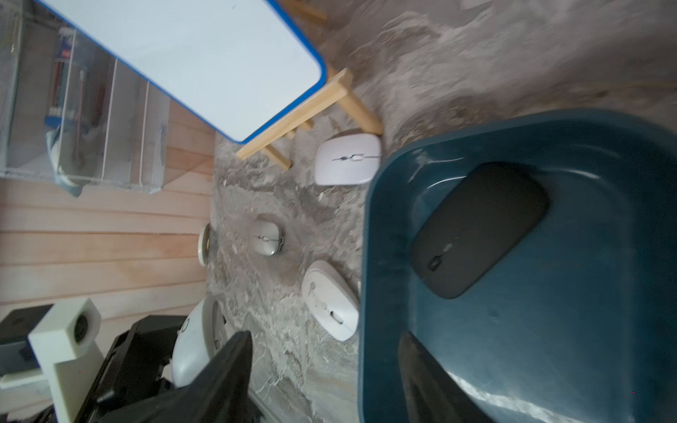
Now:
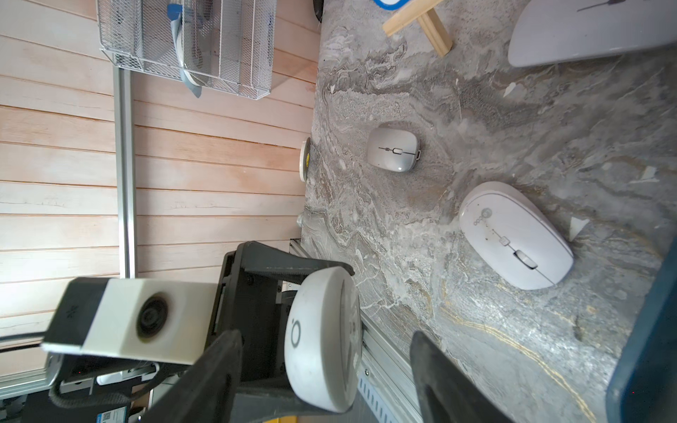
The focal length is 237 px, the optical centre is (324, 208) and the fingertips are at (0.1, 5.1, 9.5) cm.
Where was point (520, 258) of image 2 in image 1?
[334, 317]
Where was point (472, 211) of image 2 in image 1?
[306, 285]
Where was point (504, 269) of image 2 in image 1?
[329, 328]
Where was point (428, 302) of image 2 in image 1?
[300, 369]
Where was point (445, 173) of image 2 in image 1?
[297, 254]
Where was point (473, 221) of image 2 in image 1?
[307, 293]
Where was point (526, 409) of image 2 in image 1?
out of view
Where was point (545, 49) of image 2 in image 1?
[326, 177]
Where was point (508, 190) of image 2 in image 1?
[325, 266]
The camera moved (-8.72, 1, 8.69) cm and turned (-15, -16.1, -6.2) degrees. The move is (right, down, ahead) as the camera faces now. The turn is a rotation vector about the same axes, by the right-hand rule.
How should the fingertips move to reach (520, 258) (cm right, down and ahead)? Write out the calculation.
Same point in image 1: (334, 317)
Lens distortion: small
With the camera's turn undone = (334, 317) rotated by (15, 16.1, 6.2) degrees = (391, 255)
Disparity in x = 391 - 520 = -129 px
Pixels from centre = 391 - 324 = 67 px
Depth = (focal length * move right - pixels from centre * move ahead) / disparity = (237 * (-8.72) - 67 * 8.69) / (-129) = (-2066.64 - 582.23) / (-129) = -2648.87 / (-129) = 20.5 cm
Right of the camera: about 17.0 cm
Down from the camera: about 4.0 cm
Offset = (right, down, depth) - fingertips = (17.0, 4.0, 20.5) - (0.1, 5.1, 9.5) = (16.9, -1.1, 11.0) cm
Would closing now pinch that exact spot? no
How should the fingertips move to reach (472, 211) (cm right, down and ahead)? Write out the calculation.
Same point in image 1: (306, 285)
Lens distortion: small
With the camera's turn undone = (306, 285) rotated by (15, 16.1, 6.2) degrees = (368, 222)
Disparity in x = 368 - 472 = -104 px
Pixels from centre = 368 - 324 = 44 px
Depth = (focal length * move right - pixels from centre * move ahead) / disparity = (237 * (-8.72) - 44 * 8.69) / (-104) = (-2066.64 - 382.36) / (-104) = -2449 / (-104) = 23.5 cm
Right of the camera = (x - centre x) * depth / focal length = (472 - 324) * 23.5 / 237 = 14.7 cm
Down from the camera = (y - centre y) * depth / focal length = (211 - 208) * 23.5 / 237 = 0.3 cm
Offset = (right, down, depth) - fingertips = (14.7, 0.3, 23.5) - (0.1, 5.1, 9.5) = (14.6, -4.8, 14.0) cm
Would closing now pinch that exact spot? no
